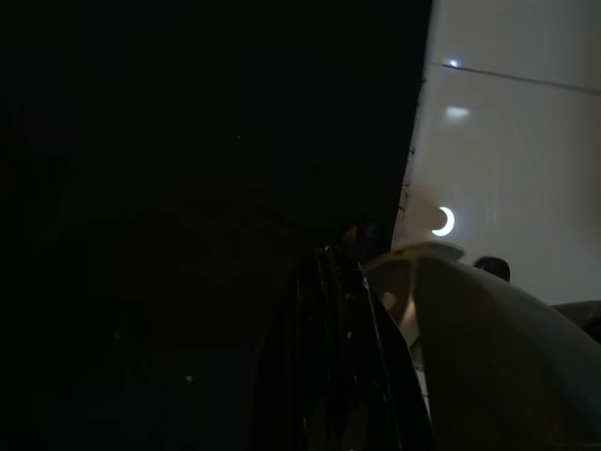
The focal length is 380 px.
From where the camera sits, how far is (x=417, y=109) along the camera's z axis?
2.083 feet

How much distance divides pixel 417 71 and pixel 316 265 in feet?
2.036

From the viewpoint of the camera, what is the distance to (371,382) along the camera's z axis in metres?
0.069

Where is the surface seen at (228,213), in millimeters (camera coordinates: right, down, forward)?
(-113, -20, 592)

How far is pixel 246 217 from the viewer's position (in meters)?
0.597

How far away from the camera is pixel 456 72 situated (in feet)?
2.097

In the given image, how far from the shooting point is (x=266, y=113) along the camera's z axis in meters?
0.596

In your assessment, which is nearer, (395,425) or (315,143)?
(395,425)

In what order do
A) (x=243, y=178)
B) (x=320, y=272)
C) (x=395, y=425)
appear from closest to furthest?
(x=395, y=425)
(x=320, y=272)
(x=243, y=178)

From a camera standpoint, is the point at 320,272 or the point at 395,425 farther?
the point at 320,272

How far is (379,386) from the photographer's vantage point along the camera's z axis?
0.068 metres

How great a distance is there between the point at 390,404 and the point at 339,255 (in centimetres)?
4.3

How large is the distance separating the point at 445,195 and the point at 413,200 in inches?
2.42

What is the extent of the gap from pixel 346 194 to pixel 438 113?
21.5 centimetres

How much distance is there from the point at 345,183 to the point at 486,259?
29.6 centimetres

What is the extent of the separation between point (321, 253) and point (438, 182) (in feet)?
1.994

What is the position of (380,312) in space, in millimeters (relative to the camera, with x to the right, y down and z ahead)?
(18, 19, 83)

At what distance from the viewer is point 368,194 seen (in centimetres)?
62.7

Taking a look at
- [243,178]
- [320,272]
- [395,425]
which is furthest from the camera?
[243,178]

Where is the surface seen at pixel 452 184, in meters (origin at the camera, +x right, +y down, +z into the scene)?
(0.265, -0.073, 0.659)

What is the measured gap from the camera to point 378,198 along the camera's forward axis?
0.631 metres

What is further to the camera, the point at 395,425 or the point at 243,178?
the point at 243,178

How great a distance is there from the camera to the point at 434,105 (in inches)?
25.24
